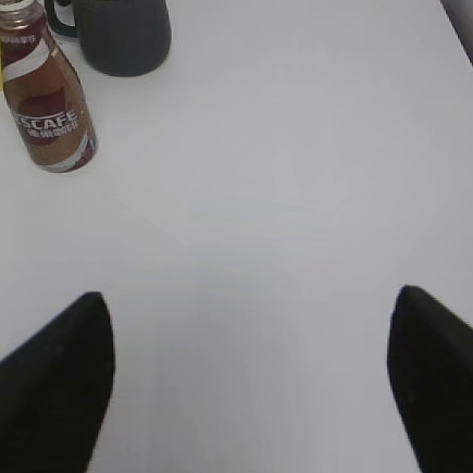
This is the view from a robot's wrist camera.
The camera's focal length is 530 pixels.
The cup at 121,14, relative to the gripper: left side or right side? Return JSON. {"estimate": "left"}
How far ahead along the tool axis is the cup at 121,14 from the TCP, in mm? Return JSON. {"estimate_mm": 405}
